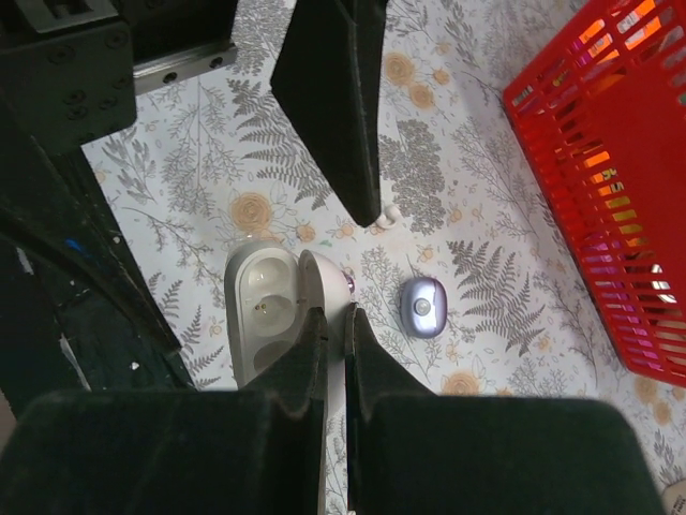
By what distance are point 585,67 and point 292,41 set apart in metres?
0.352

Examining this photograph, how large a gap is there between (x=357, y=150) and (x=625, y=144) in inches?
13.57

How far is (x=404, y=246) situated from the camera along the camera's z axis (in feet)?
1.490

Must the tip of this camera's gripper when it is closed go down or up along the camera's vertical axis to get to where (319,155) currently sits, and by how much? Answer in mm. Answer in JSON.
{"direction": "up", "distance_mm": 64}

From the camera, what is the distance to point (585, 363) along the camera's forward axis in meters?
0.503

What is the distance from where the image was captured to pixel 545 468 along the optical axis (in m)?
0.031

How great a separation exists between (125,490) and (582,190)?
0.511 m

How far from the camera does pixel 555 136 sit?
1.500 feet

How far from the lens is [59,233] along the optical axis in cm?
10.0

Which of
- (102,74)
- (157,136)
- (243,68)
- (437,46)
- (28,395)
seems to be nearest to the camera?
(102,74)

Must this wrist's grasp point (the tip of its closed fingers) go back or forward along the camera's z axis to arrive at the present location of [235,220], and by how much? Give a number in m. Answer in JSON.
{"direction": "forward", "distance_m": 0.258}

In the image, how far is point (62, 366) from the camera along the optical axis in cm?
35.3

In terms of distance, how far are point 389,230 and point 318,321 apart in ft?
1.095

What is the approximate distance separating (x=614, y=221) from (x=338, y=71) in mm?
404

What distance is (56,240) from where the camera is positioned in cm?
10.1

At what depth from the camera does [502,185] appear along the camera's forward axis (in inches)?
19.63

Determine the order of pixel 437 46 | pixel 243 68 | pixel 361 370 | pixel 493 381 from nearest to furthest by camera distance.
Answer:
pixel 361 370 < pixel 243 68 < pixel 493 381 < pixel 437 46

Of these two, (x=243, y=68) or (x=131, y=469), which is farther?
(x=243, y=68)

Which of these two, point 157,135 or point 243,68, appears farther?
point 243,68

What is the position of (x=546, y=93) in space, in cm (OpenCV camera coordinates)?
(21.6, -17.9, 44.5)

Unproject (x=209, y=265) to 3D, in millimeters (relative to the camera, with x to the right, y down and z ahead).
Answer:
(-126, 3, 396)

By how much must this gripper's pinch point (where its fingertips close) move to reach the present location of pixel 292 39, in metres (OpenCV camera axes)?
(-0.018, -0.102, 0.007)

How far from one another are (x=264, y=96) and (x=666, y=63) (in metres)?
0.349

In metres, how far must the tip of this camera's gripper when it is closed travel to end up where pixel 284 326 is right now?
0.020

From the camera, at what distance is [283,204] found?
0.422 m

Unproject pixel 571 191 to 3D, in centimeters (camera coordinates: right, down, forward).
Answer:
(25.6, -7.9, 46.8)
